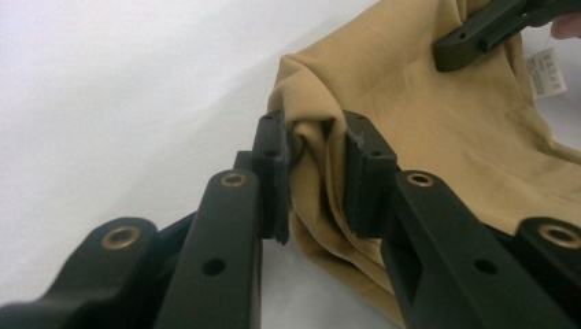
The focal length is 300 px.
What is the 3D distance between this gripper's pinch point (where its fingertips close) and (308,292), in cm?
5.9

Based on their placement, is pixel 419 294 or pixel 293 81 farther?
pixel 293 81

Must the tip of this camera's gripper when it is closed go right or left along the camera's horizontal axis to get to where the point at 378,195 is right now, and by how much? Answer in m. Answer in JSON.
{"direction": "right", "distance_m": 0.020}

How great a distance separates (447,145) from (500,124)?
4.8 cm

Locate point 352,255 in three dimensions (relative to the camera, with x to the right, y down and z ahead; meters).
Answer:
(0.022, 0.032, 0.105)

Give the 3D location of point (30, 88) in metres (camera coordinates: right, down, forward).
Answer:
(-0.113, -0.033, 0.128)

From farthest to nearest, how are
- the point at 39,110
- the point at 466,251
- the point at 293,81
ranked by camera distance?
the point at 39,110 > the point at 293,81 > the point at 466,251

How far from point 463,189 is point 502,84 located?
0.079 m

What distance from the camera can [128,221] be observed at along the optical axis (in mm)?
66

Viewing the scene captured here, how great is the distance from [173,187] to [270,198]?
6.1cm

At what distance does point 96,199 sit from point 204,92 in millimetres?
69

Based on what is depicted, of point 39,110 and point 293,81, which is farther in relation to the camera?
point 39,110

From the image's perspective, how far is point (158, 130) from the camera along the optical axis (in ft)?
0.443

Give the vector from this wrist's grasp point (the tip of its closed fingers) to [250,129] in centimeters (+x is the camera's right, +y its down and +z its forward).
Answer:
(-2.5, -1.3, 4.1)

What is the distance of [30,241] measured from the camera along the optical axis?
104 mm

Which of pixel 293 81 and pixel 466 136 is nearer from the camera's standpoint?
pixel 293 81

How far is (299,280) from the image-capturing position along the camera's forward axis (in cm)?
12.2

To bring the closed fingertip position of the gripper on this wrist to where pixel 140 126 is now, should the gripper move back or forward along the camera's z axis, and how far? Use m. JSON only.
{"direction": "forward", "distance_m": 0.026}

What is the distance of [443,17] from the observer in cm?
14.5

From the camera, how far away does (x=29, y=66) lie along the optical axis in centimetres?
13.3

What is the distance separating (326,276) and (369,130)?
0.064 metres

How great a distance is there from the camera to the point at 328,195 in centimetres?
10.0

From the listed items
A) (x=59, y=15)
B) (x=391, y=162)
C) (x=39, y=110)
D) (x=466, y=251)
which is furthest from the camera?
(x=59, y=15)

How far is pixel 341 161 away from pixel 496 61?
0.497 feet

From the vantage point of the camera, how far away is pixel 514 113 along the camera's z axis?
0.608 feet

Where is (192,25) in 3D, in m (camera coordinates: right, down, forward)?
(-0.056, -0.079, 0.168)

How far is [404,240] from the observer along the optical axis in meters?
0.075
